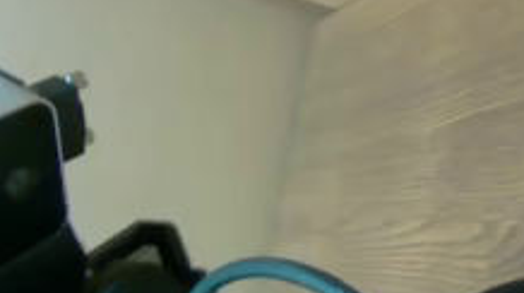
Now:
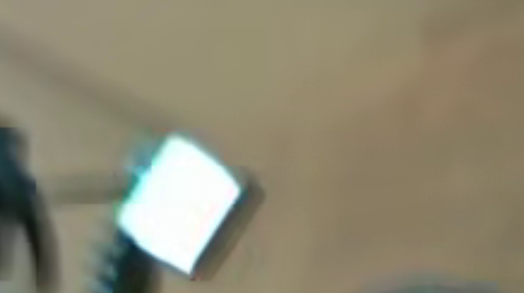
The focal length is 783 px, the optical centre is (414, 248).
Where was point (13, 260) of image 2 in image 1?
moved
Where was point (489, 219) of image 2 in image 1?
out of view
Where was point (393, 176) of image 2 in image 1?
out of view
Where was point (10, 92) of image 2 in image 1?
out of view
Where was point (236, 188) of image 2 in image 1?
moved
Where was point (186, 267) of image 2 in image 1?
moved
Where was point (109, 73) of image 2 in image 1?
out of view
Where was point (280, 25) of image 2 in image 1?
out of view
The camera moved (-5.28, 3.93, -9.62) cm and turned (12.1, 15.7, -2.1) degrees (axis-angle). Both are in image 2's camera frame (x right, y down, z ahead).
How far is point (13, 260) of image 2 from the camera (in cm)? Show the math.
In image 1: it moved, so can't triangulate
Estimated depth ≈ 29.7 cm
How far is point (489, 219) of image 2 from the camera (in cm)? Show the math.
In image 1: out of view, so can't triangulate
Estimated depth ≈ 57.3 cm
